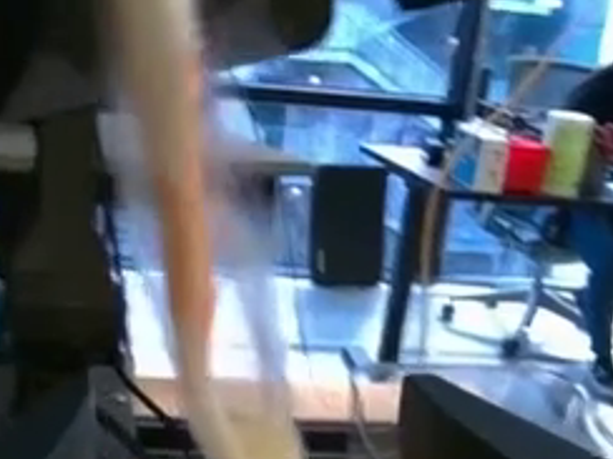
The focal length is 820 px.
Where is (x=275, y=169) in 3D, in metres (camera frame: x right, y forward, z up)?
(-0.044, 1.056, 0.076)

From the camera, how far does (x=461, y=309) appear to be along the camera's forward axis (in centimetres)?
354.8

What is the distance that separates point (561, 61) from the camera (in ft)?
12.443

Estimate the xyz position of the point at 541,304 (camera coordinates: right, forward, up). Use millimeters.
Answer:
(950, 3533, -316)

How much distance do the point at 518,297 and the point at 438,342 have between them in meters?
0.533

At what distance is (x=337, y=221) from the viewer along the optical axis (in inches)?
130.55

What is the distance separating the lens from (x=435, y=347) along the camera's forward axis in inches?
127.93

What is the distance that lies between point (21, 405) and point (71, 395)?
48.4cm

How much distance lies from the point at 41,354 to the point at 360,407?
27.0 centimetres

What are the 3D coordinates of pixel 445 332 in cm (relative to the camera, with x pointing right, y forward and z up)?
(54.3, 337.3, -41.6)

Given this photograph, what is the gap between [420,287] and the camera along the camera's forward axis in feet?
9.579

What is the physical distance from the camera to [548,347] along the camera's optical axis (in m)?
3.336

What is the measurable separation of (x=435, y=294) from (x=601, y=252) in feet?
2.204

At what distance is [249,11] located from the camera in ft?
0.502

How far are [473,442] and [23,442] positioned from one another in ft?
0.151

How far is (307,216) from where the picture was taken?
11.131 ft

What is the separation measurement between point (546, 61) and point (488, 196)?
1.701 meters

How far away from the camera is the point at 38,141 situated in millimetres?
517
